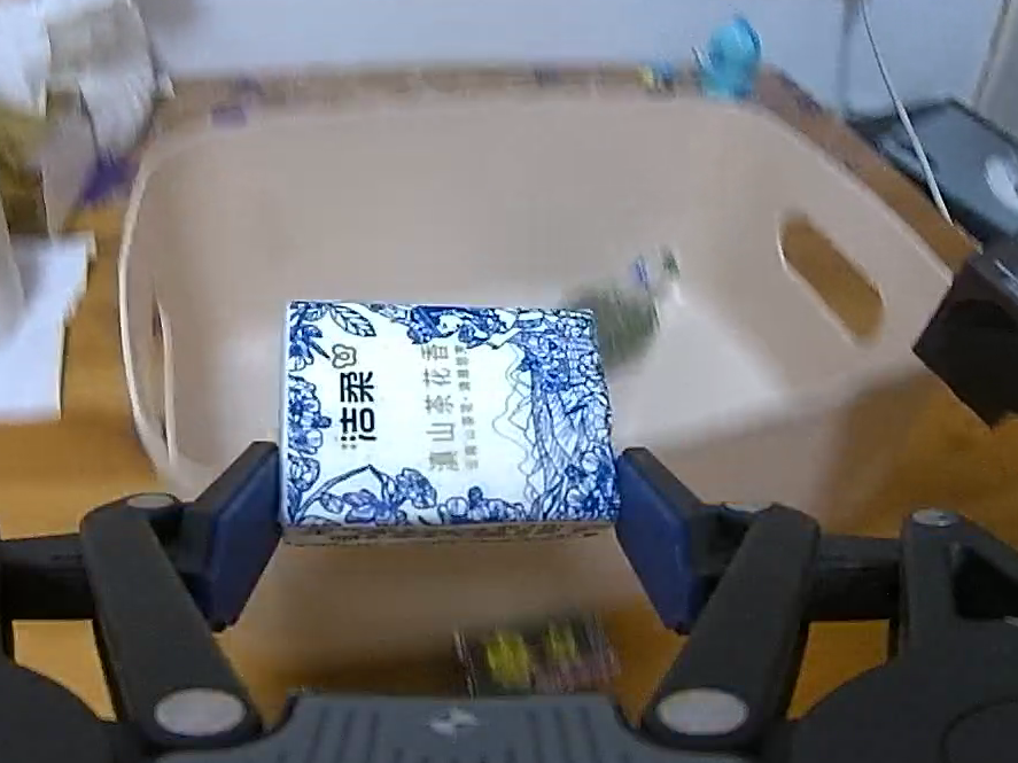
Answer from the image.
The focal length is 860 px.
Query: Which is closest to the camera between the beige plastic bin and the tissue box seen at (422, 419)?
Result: The tissue box.
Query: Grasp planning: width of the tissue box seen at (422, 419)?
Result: 59 mm.
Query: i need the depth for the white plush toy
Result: 483 mm.
